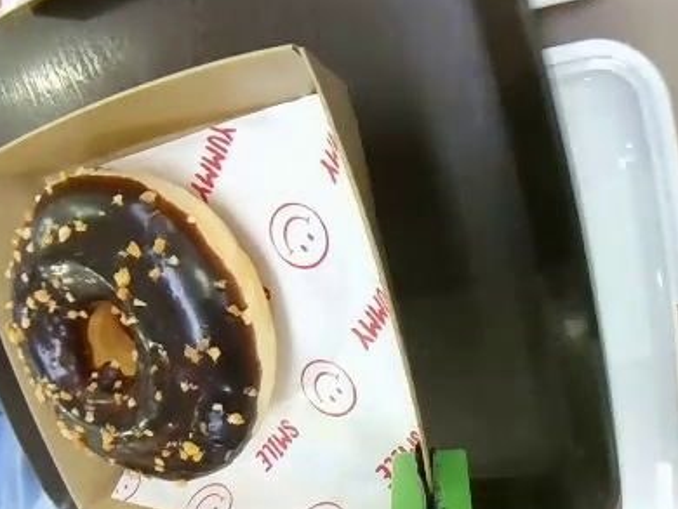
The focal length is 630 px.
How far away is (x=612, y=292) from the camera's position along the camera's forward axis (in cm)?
41.1

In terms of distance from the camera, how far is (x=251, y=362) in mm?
155

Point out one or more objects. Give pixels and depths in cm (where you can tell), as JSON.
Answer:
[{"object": "cardboard box", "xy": [339, 292], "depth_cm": 16.4}, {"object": "chocolate donut", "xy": [138, 329]}]

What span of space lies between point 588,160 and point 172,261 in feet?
1.050

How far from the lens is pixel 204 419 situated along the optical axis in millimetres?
158

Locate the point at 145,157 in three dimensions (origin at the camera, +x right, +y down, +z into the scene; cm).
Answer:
(-5.6, -2.8, 17.4)

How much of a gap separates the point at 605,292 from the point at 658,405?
0.327 feet

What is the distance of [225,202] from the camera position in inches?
6.65

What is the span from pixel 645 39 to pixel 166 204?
1.108 feet

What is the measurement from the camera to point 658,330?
0.404 m

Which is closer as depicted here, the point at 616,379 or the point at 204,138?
the point at 204,138

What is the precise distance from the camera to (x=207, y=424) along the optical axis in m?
0.158

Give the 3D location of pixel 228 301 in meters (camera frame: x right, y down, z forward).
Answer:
(-0.027, 0.011, 0.153)

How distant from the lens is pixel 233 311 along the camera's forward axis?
6.05 inches

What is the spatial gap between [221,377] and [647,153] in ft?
1.077

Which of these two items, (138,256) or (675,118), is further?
(675,118)

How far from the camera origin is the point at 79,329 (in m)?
0.167

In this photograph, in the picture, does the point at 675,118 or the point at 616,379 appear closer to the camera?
the point at 675,118
